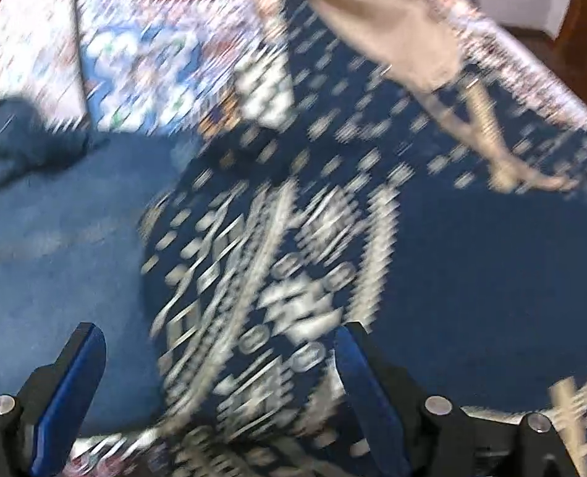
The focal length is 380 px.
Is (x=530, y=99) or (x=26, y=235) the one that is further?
(x=530, y=99)

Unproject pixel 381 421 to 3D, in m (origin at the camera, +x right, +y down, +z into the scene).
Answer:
(0.021, 0.040, 0.077)

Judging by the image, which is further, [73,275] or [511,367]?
[73,275]

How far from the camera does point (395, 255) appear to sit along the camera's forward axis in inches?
8.56

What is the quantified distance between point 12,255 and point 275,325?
201 millimetres

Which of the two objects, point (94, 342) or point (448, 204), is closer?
point (94, 342)

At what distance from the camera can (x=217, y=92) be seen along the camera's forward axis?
34.0 cm

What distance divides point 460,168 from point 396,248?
8.4 cm

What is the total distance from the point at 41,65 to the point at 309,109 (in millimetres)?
262

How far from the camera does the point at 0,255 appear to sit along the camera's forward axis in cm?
21.8

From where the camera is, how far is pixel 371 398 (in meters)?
0.084

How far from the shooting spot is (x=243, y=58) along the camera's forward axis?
34.6 centimetres

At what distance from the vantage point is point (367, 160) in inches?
9.78

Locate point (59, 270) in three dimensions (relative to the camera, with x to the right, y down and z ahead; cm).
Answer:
(-16.6, 2.4, 23.3)

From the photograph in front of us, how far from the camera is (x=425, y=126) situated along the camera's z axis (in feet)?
0.875

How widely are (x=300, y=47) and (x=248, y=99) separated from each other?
0.237ft

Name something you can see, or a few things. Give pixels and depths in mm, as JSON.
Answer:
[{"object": "patchwork bedspread", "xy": [146, 37], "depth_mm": 333}]

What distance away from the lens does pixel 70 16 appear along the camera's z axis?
29.9 centimetres
